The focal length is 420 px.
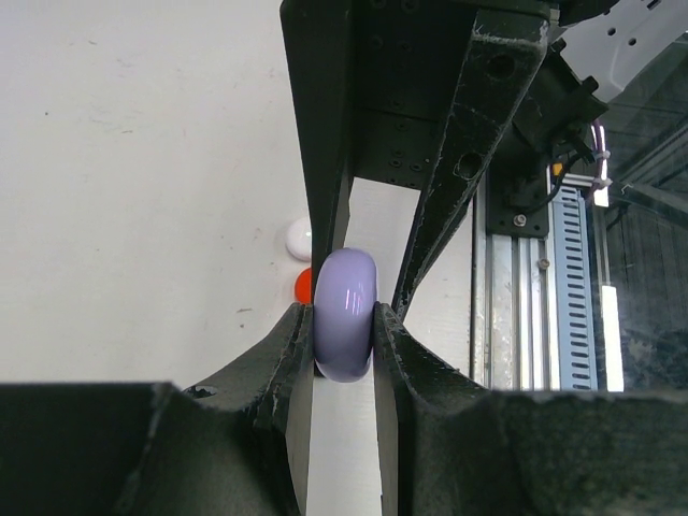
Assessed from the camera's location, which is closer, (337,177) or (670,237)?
(337,177)

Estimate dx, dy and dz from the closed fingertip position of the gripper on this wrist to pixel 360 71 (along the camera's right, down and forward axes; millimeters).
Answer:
(6, -87, 2)

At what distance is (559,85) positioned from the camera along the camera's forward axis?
368mm

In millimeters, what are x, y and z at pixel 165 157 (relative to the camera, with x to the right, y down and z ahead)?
(-208, -122, 487)

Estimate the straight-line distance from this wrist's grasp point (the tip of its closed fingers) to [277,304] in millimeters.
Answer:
296

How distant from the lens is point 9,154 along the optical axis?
1.576 feet

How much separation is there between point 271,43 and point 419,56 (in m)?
0.48

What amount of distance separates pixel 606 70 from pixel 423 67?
0.29m

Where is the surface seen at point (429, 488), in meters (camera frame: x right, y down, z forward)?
(0.011, 0.029, 0.053)

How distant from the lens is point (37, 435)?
32mm

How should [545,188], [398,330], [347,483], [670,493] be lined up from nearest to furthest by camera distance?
[670,493]
[398,330]
[347,483]
[545,188]

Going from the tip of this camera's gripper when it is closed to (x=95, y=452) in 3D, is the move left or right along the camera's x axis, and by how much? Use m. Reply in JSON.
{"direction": "left", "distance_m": 0.019}

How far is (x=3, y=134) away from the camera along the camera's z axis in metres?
0.49

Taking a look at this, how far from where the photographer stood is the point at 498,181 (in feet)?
1.59

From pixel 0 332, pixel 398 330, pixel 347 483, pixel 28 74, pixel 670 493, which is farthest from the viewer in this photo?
pixel 28 74

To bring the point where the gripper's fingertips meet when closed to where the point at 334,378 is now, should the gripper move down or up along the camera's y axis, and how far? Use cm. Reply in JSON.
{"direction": "down", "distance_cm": 2.2}

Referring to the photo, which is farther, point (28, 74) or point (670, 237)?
point (28, 74)

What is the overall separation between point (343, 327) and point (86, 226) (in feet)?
1.41

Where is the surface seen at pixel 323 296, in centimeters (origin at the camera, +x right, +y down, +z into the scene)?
(-0.7, 1.1, 14.1)

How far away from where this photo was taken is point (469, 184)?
0.480 ft

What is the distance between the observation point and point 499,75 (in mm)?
123

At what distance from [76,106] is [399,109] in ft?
1.65

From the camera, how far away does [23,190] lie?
1.530 feet

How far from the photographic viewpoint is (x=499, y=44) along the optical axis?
4.57 inches

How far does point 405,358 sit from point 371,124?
113 mm

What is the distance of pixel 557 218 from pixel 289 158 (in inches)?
12.56

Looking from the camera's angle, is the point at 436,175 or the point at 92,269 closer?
the point at 436,175
